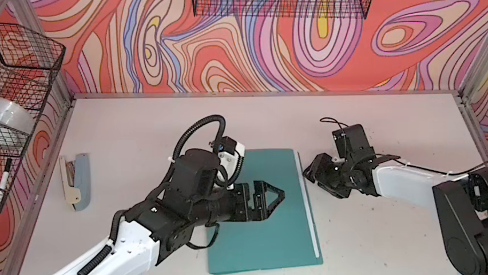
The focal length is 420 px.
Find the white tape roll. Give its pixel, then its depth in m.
(12, 113), 0.772 m
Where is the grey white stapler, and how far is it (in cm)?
(76, 172), 102.5 cm
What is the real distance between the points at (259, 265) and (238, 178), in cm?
29.7
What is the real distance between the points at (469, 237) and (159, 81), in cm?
94.1
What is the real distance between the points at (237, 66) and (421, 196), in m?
0.71
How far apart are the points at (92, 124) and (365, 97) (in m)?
0.87
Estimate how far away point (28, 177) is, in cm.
106.5
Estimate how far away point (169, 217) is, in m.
0.59
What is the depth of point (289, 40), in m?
1.15
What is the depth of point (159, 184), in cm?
65.2
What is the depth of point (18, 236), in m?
0.99
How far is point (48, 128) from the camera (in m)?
1.19
